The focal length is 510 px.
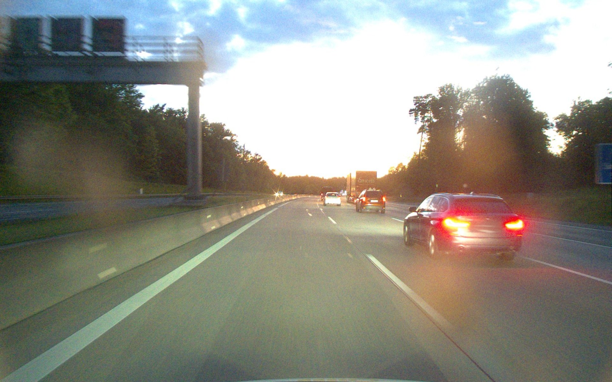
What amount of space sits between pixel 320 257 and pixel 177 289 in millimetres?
4410

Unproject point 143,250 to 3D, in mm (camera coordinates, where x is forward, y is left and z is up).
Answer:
(10607, 3451, -1237)

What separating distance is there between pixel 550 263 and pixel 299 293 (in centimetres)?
627

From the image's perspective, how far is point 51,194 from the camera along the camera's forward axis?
57.4 metres

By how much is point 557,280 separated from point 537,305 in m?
2.36

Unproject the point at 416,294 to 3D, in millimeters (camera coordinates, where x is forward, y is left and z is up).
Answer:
(7365, -1504, -1461)

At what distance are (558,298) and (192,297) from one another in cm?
507

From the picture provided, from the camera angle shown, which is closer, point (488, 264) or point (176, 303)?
point (176, 303)

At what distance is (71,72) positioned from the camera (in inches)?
904

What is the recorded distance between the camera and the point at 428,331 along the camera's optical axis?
542 cm

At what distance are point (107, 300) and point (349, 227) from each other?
1420cm

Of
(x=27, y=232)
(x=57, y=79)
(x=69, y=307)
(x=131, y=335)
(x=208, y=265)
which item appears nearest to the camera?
(x=131, y=335)

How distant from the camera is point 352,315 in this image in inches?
238

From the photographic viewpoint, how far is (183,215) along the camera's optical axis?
14.9 m

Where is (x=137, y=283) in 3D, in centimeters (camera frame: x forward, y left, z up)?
(781, 263, -138)

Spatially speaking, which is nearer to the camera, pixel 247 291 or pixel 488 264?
pixel 247 291

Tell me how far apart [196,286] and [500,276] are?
527cm

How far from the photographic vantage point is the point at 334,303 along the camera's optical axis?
667 cm

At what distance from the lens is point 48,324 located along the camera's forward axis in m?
5.55

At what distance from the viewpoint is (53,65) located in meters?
22.9

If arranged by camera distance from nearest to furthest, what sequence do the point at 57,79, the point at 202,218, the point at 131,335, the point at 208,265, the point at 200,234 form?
the point at 131,335
the point at 208,265
the point at 200,234
the point at 202,218
the point at 57,79

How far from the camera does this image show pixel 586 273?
31.1ft

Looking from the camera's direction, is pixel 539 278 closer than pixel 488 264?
Yes
